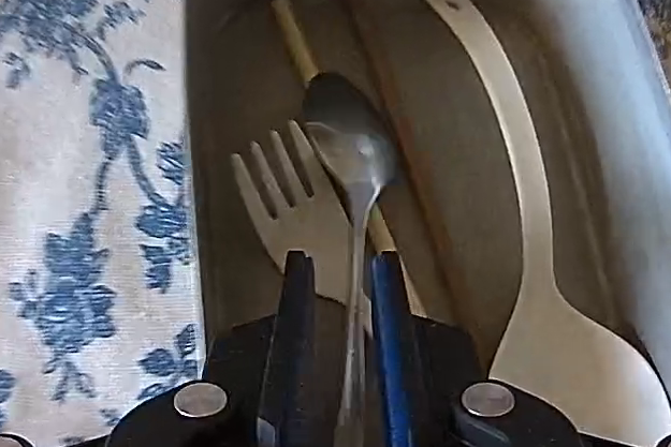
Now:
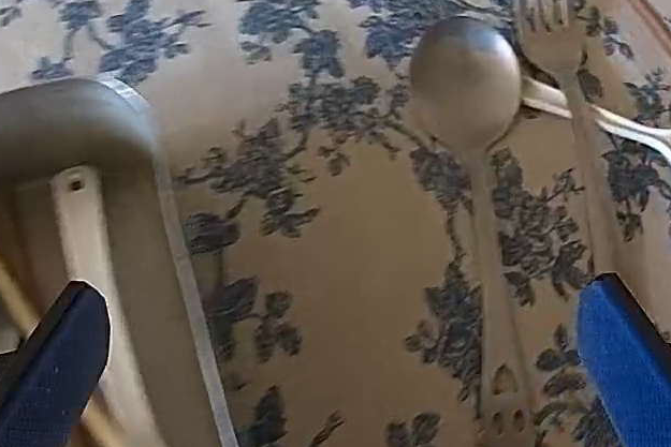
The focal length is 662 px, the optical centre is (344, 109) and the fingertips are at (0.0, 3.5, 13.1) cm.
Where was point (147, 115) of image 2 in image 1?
out of view
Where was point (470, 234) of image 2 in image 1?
out of view
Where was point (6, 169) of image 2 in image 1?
out of view
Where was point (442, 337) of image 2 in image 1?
out of view
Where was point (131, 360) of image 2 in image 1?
[543, 176]
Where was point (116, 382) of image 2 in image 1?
[531, 200]
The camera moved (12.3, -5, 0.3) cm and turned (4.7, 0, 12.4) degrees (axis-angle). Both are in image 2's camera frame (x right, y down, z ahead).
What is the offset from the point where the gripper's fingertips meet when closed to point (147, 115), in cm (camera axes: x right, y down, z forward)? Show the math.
Match in image 1: out of view, so can't triangulate
Estimated depth ≈ 18.1 cm
Right of the camera ≈ -5.6 cm
Down from the camera ≈ 0.2 cm
Offset = (right, down, depth) − fingertips = (-5.6, 0.2, 18.1) − (0.0, 3.5, 13.1) = (-5.6, -3.3, 5.0) cm
Between the fingers? no
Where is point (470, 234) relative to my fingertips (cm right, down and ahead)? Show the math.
Match in image 1: out of view, so can't triangulate
Estimated depth ≈ 22.3 cm
Right of the camera ≈ 4.4 cm
Down from the camera ≈ 4.4 cm
Offset = (right, down, depth) − fingertips = (4.4, 4.4, 22.3) − (0.0, 3.5, 13.1) = (4.4, 0.9, 9.2) cm
Between the fingers? no
